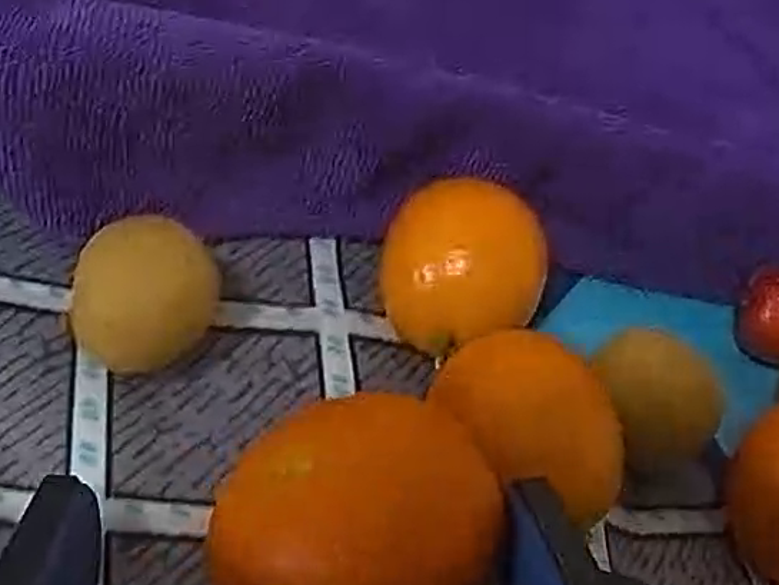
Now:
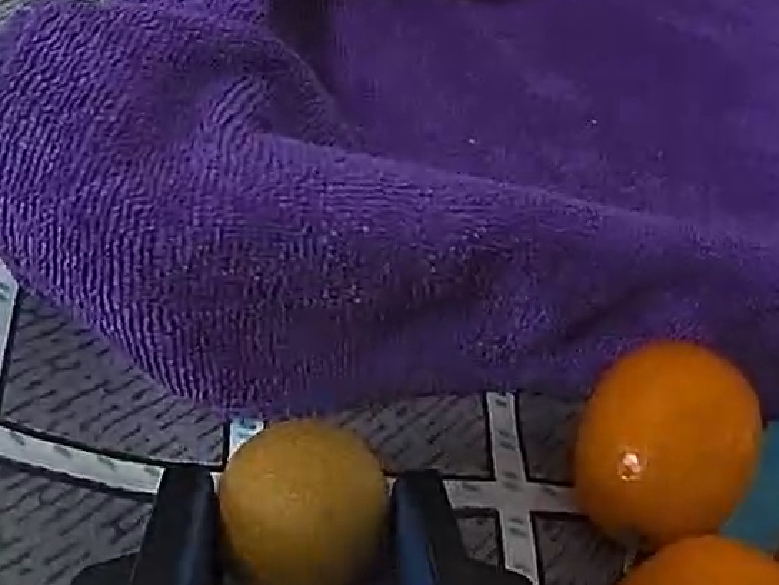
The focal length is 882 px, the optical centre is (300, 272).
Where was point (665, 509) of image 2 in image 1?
[460, 307]
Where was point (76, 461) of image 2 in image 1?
out of view
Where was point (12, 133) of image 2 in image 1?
out of view
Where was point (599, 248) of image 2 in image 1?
[397, 93]
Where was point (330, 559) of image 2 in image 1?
[161, 345]
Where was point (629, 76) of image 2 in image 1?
out of view
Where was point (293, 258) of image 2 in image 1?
[130, 91]
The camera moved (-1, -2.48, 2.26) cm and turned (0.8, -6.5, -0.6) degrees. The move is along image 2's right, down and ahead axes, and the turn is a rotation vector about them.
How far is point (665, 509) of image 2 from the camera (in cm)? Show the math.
In image 1: (460, 307)
Lens distortion: too large to triangulate
Depth ≈ 11.8 cm
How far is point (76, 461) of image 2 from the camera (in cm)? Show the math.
In image 1: out of view, so can't triangulate
Depth ≈ 12.4 cm
